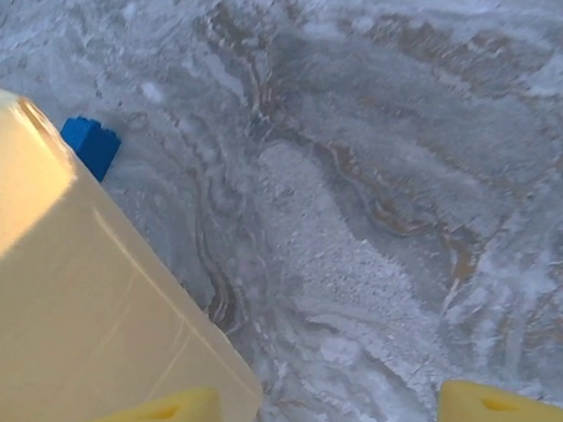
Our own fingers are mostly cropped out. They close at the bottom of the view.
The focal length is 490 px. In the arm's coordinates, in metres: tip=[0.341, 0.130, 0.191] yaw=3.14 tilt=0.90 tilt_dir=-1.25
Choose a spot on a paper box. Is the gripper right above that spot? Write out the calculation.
Paper box: at (36, 284)
Going straight down, the gripper lands at: (459, 416)
Error right in the picture ≈ -0.070 m
Error up in the picture ≈ 0.029 m
Picture right, in the arm's axes = (cos(yaw), sin(yaw)) = (cos(3.14), sin(3.14)) = (-1.000, 0.002)
Picture up, in the arm's axes = (-sin(yaw), cos(yaw)) = (-0.002, -1.000)
Move = error right × picture right + error up × picture up = -0.070 × (-1.000, 0.002) + 0.029 × (-0.002, -1.000) = (0.070, -0.029) m
Target = tip + move = (0.341, 0.130) + (0.070, -0.029) = (0.411, 0.101) m
Length of the move = √(0.070² + (-0.029)²) = 0.076 m
Lined up (within 0.02 m)? 0.076 ≥ 0.02, so no
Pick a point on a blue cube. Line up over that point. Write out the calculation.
Blue cube: at (90, 145)
Going straight down, the gripper lands at: (459, 416)
Error right in the picture ≈ -0.255 m
Error up in the picture ≈ 0.205 m
Picture right, in the arm's axes = (cos(yaw), sin(yaw)) = (cos(3.14), sin(3.14)) = (-1.000, 0.002)
Picture up, in the arm's axes = (-sin(yaw), cos(yaw)) = (-0.002, -1.000)
Move = error right × picture right + error up × picture up = -0.255 × (-1.000, 0.002) + 0.205 × (-0.002, -1.000) = (0.255, -0.206) m
Target = tip + move = (0.341, 0.130) + (0.255, -0.206) = (0.596, -0.076) m
Length of the move = √(0.255² + (-0.206)²) = 0.328 m
Lined up before the move (within 0.02 m)? 0.328 ≥ 0.02, so no
